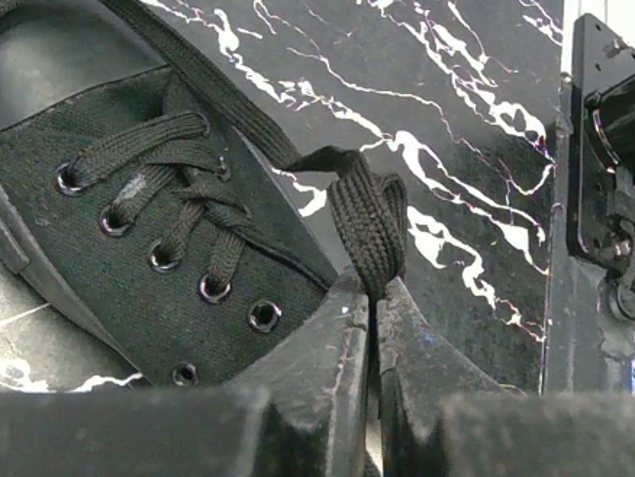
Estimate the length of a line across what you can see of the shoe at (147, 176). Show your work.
Real size ≈ 8.9 cm
Edge pixels: (56, 310), (221, 71)
Size in pixels = √((221 - 56)² + (310 - 71)²) = 290 px
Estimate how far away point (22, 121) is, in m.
0.166
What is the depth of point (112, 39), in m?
0.193
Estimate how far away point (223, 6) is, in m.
0.277
